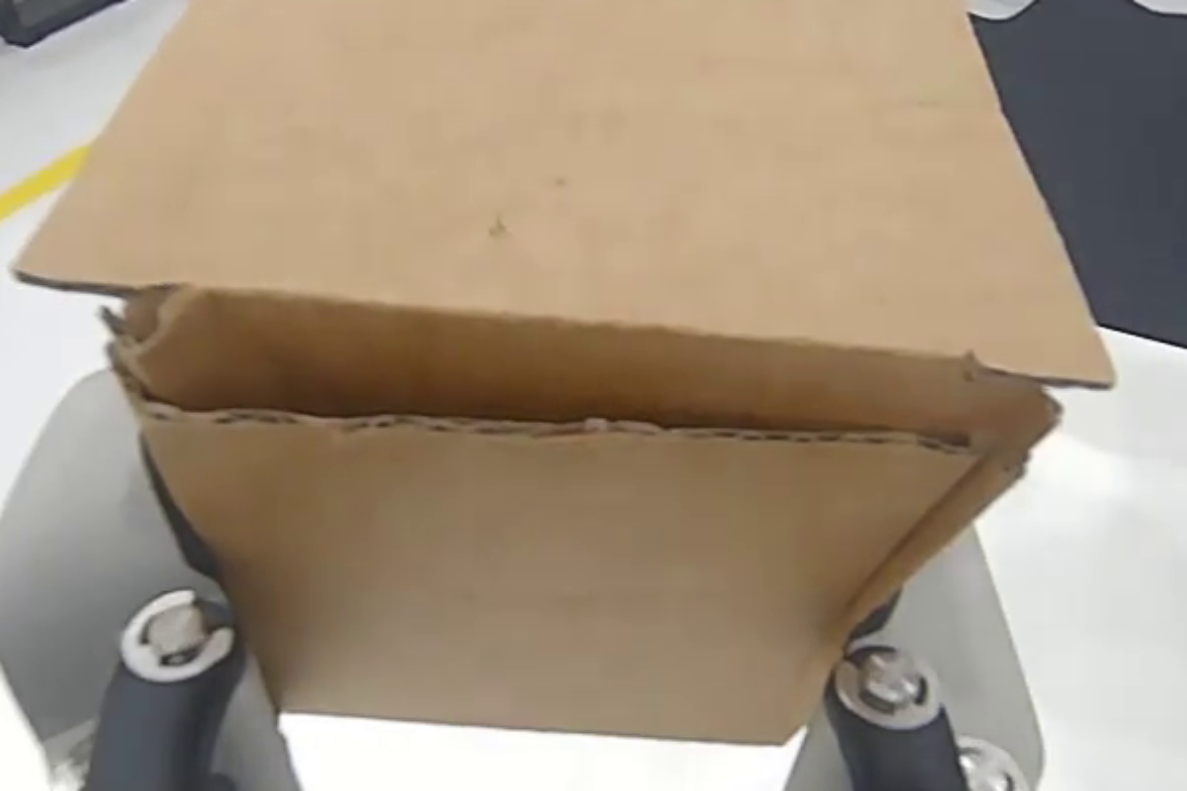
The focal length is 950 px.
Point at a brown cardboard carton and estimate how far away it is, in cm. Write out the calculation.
Position in the image: (555, 369)
Endpoints: (23, 255), (1101, 346)
Apparent size = √((1101 - 23)² + (346 - 255)²) = 1082 px
Physical size ≈ 8.4 cm
Depth = focal length × physical size / apparent size = 950 × 8.4 / 1082 = 7.4 cm
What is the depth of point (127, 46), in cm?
257.4
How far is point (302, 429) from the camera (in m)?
0.077
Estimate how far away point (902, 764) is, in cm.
8.6
